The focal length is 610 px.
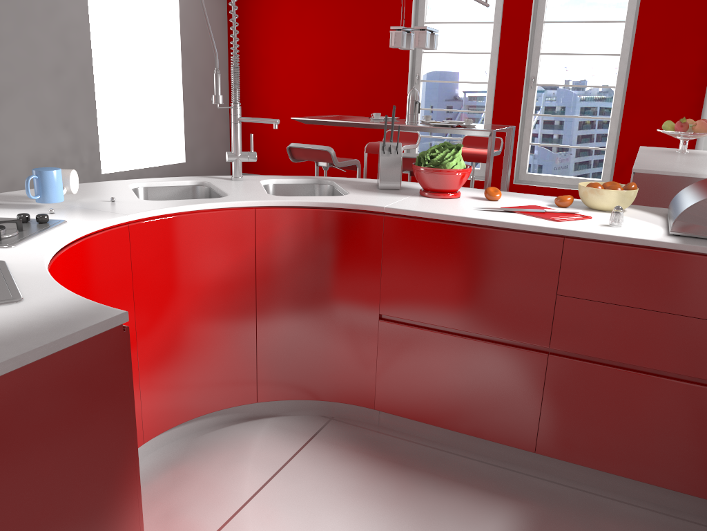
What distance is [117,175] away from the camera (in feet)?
21.5

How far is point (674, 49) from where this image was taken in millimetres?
5794

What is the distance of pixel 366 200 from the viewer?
2.22 meters

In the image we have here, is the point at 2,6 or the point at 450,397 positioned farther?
the point at 2,6

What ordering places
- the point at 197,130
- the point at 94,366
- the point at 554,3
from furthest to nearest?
the point at 197,130 > the point at 554,3 > the point at 94,366

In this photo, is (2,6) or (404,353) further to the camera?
(2,6)

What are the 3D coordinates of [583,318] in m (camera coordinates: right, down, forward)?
(0.72, 0.17, 1.92)

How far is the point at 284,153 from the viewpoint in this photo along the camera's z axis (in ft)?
25.9

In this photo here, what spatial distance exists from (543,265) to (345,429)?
997 mm

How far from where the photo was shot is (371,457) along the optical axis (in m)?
2.20

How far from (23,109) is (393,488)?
508cm

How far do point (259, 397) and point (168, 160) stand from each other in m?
5.88

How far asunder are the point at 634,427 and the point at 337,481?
975mm

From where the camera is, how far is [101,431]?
42.4 inches

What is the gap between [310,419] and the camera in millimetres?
2435

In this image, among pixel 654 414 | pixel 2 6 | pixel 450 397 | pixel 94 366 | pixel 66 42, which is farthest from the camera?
pixel 66 42

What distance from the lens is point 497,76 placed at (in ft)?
21.5

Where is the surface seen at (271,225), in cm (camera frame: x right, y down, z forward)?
(-29, -14, 218)

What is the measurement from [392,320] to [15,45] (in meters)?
4.83

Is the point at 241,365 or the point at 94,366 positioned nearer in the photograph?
the point at 94,366

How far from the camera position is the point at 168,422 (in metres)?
2.15

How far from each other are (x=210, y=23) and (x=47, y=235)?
6686 millimetres

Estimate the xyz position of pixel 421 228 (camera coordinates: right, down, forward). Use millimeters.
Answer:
(231, -125, 2077)
